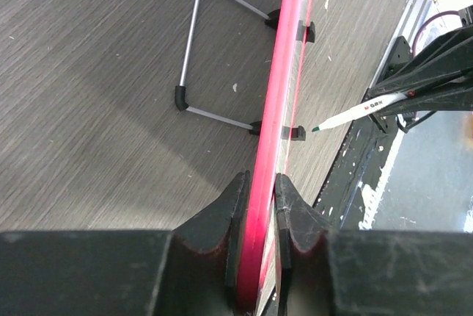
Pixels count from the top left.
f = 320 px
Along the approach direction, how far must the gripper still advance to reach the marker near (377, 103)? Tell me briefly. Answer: Still 10.4 cm.
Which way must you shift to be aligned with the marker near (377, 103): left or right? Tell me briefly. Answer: From what I can see, right.
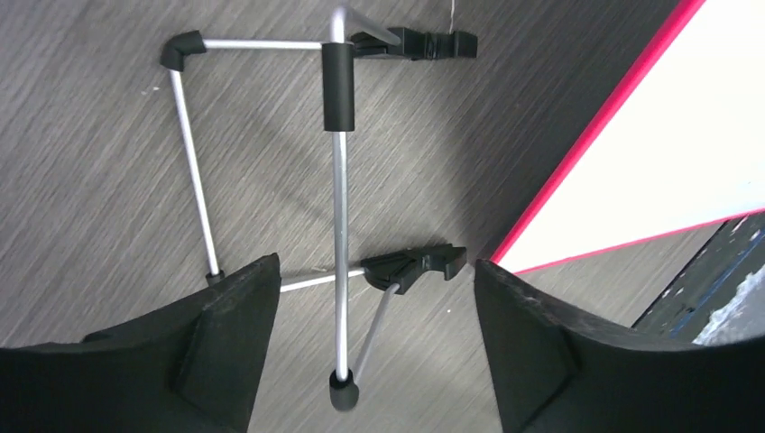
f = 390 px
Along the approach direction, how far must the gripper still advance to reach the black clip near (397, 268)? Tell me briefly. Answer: Still 6.3 cm.
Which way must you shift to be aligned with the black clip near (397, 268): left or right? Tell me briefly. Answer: From what I can see, right.
